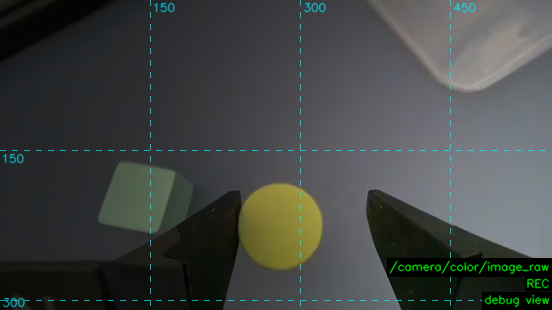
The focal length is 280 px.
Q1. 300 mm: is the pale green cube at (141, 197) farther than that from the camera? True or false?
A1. False.

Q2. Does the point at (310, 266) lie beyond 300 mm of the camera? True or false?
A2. False.

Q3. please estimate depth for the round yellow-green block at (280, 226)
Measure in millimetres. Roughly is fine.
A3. Roughly 90 mm from the viewpoint.

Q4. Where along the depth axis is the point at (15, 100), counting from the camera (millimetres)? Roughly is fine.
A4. Around 160 mm.

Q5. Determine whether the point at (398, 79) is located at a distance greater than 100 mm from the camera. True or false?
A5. True.

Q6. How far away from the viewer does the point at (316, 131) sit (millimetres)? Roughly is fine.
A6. It's roughly 158 mm from the lens.

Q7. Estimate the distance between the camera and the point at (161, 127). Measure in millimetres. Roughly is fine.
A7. It's about 156 mm away.

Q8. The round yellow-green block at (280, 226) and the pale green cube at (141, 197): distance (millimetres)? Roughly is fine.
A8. Roughly 76 mm in a straight line.

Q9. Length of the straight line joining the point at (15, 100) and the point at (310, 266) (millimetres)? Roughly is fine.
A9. Roughly 190 mm.

